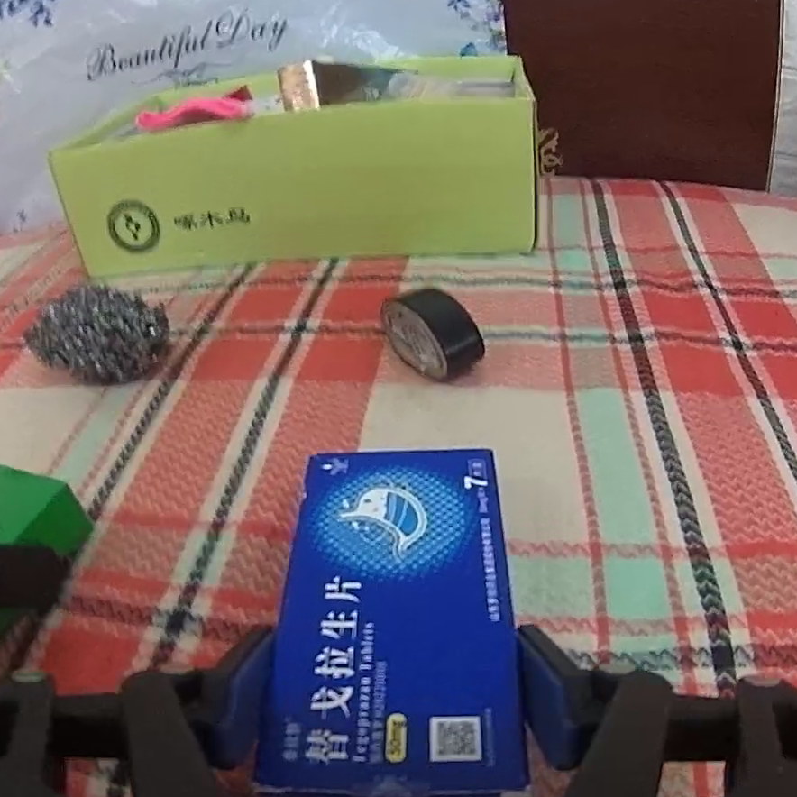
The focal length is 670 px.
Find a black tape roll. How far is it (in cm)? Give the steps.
Pixel: (432, 333)
Endpoints: (412, 291), (455, 378)
Size in the image = sqrt((455 - 412)^2 + (378 - 291)^2) = 97 px
True size ≈ 4.0 cm
Depth = focal length * true size / size in the image = 670 * 4.0 / 97 = 27.6 cm
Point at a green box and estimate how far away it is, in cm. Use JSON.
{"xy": [391, 174], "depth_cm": 32.5}
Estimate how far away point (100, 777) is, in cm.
13.9
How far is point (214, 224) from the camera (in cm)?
35.6
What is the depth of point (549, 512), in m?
0.21
